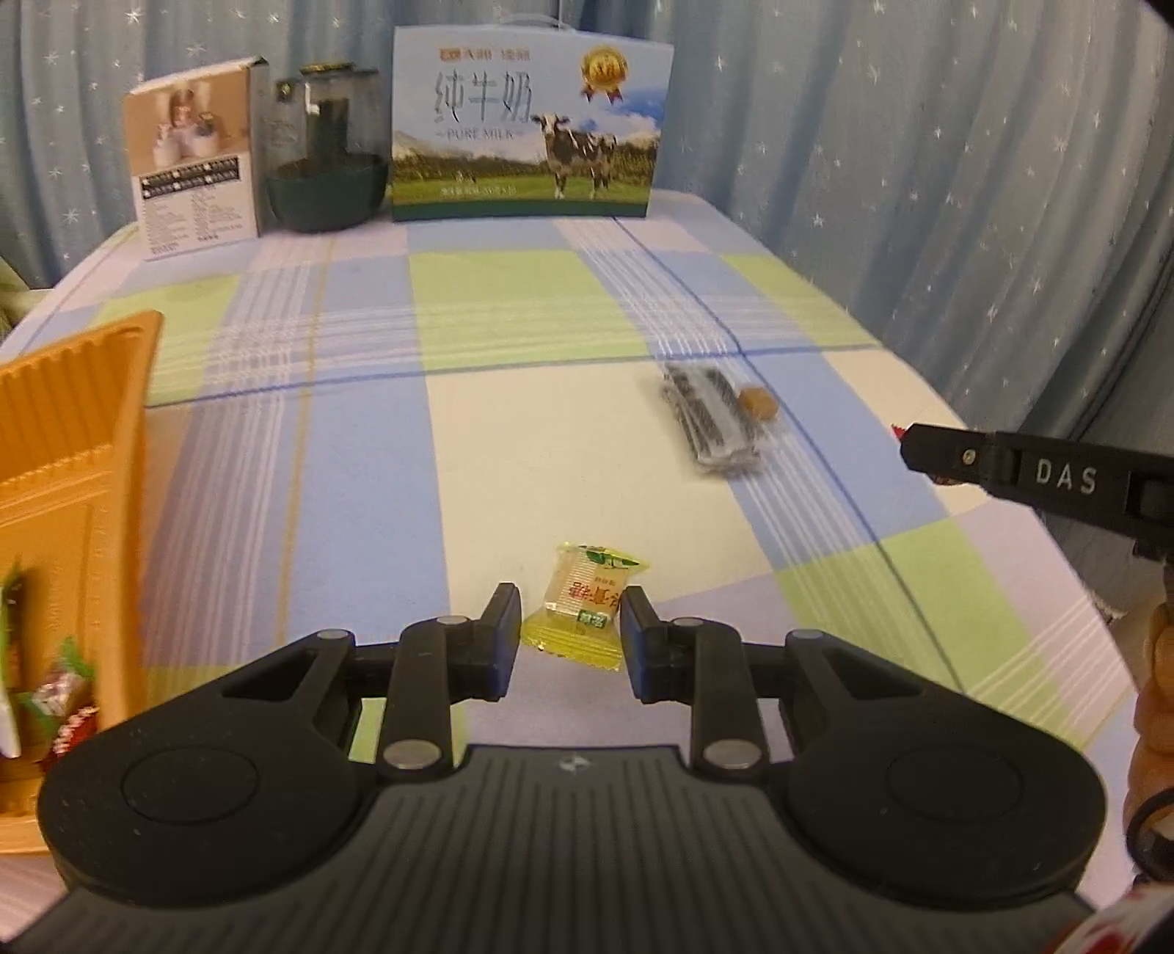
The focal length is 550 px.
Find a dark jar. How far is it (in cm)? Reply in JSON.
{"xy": [327, 147], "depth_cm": 42.2}
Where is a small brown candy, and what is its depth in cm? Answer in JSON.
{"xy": [758, 404], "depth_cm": 32.1}
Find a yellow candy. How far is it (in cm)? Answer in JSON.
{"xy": [585, 606], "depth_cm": 15.0}
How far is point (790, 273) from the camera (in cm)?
50.8
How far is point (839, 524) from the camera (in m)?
0.270
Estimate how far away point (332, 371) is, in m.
0.307
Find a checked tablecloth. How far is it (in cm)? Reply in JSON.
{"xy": [353, 470], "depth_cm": 25.6}
